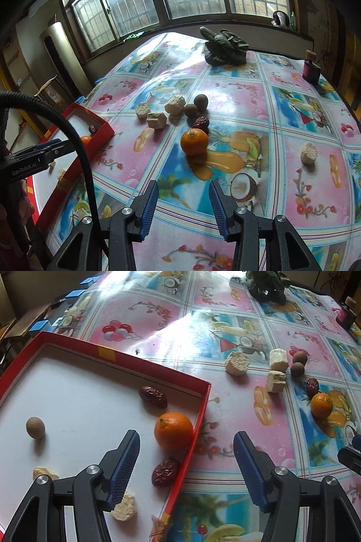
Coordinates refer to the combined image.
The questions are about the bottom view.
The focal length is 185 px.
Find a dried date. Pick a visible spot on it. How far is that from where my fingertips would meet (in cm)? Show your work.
Where the fingertips would meet: pixel (185, 438), depth ≈ 13.1 cm
Dried date: pixel (153, 397), depth ≈ 18.1 cm
Forward = object depth - fingertip depth = 18.1 - 13.1 = 5.0 cm
Right of the fingertips ≈ -3.2 cm
Down from the fingertips ≈ -2.8 cm
Straight-line distance = √(forward² + right² + down²) = √(5.0² + (-3.2)² + (-2.8)²) = 6.6 cm
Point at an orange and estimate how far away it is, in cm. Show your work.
Location: (173, 430)
Edges: (154, 431), (193, 431)
Apparent span = 193 - 154 = 39 px
Real span ≈ 3.3 cm
Distance = focal length · real span / apparent span = 185 · 3.3 / 39 = 15.7 cm
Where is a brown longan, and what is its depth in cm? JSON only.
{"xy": [35, 427], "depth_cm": 13.6}
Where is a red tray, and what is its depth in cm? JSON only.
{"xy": [39, 362], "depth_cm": 20.4}
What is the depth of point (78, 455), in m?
0.148
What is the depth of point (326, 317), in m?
0.378
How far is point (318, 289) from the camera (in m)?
1.043
